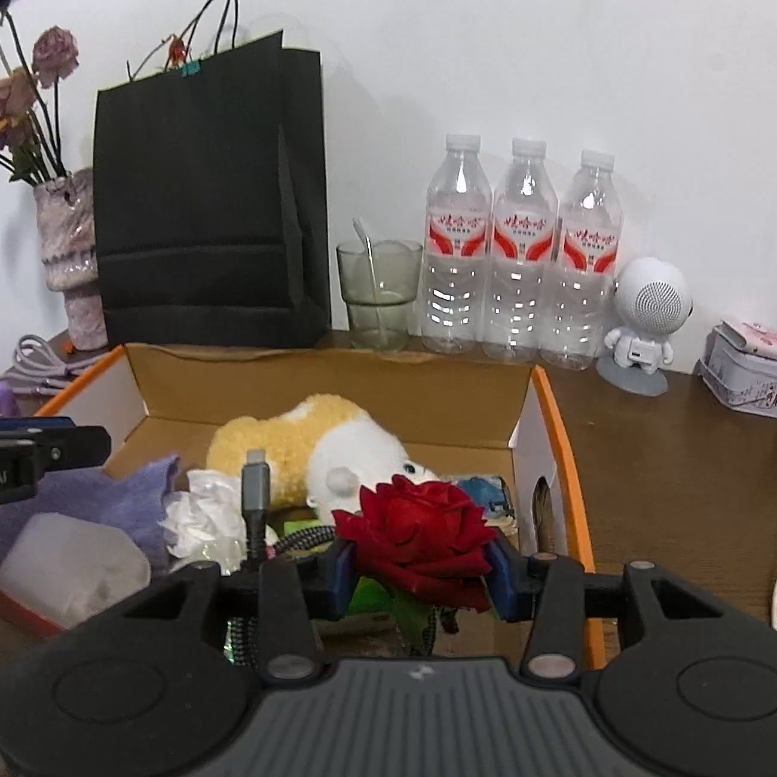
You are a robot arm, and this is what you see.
Question: gripper aperture needed for the red artificial rose @ 419,538?
Answer: roughly 1.6 inches

Question: Let me know the depth of the red artificial rose @ 419,538.
Answer: roughly 4.7 inches

Question: please estimate depth for the black paper bag @ 207,163
Answer: roughly 12.6 inches

